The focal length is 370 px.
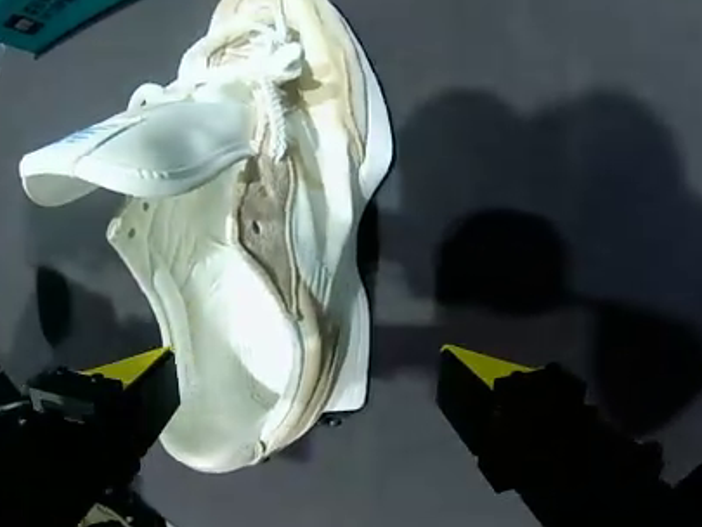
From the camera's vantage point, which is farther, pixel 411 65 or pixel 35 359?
pixel 35 359

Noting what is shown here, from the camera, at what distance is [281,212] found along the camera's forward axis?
0.131 m

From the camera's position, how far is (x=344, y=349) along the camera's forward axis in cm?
19.4

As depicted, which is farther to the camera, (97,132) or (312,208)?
(312,208)

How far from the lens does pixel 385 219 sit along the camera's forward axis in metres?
0.216

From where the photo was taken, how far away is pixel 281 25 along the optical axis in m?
0.148

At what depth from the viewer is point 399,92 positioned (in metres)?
0.204

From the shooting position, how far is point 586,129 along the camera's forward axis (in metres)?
0.171

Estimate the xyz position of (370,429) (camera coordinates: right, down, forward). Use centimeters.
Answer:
(1.5, 11.3, 23.3)

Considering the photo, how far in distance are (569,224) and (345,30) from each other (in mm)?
165

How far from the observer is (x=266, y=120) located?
12.8cm

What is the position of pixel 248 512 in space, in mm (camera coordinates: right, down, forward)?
(-86, 239, 280)

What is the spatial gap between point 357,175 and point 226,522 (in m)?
0.354

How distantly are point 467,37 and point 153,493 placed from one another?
0.532m

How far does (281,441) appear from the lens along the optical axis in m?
0.150

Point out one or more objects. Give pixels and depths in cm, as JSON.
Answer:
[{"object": "shoe", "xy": [255, 238], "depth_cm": 12.2}]

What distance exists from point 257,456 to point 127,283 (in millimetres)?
238

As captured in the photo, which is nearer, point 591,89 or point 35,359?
point 591,89
